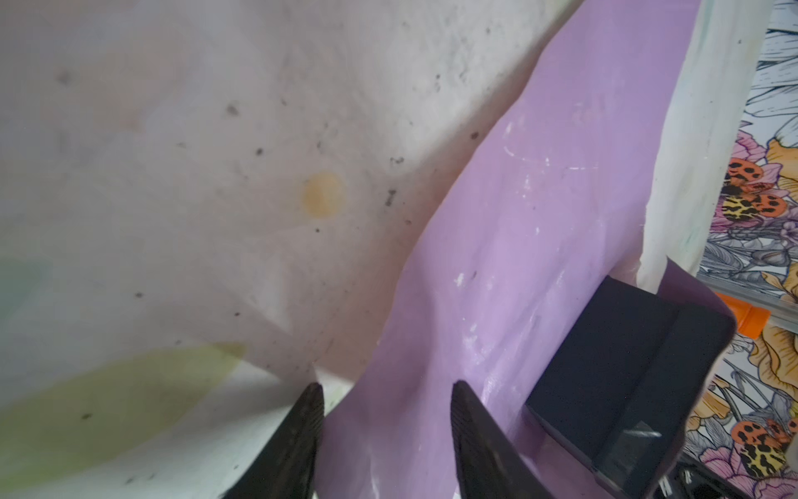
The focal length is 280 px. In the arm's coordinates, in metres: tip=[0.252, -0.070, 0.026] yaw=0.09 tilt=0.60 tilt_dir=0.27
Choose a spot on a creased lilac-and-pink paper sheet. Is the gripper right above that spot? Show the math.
Creased lilac-and-pink paper sheet: at (538, 219)
Where the gripper would land: (361, 367)
Gap right in the picture ≈ 0.089 m
Gap up in the picture ≈ 0.043 m
Picture right, in the arm's axes = (cos(yaw), sin(yaw)) = (cos(0.09), sin(0.09)) = (0.996, 0.090)
Picture up, in the arm's axes = (-sin(yaw), cos(yaw)) = (-0.090, 0.996)
Move = gap right × picture right + gap up × picture up = 0.089 × (0.996, 0.090) + 0.043 × (-0.090, 0.996) = (0.085, 0.051) m
New position = tip + move = (0.252, -0.070) + (0.085, 0.051) = (0.337, -0.019) m
Distance to move = √(0.085² + 0.051²) = 0.099 m
Lined up (within 0.02 m)? 0.099 ≥ 0.02, so no
